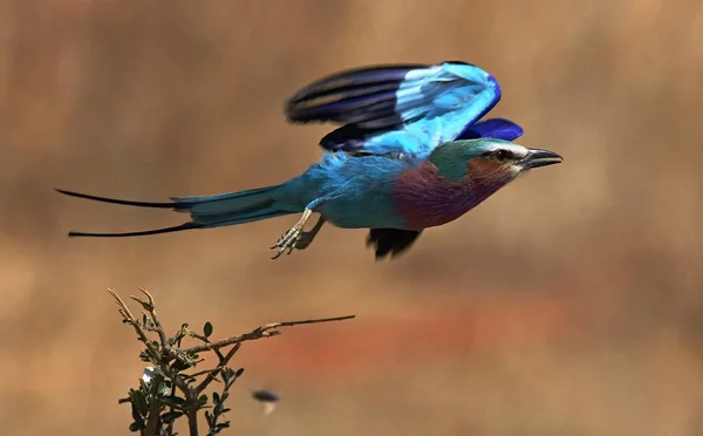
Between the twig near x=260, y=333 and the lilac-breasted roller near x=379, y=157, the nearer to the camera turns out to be the twig.
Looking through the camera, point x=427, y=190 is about 34.7 inches away.
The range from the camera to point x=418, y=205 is 34.7 inches.
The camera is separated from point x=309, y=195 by 36.1 inches.
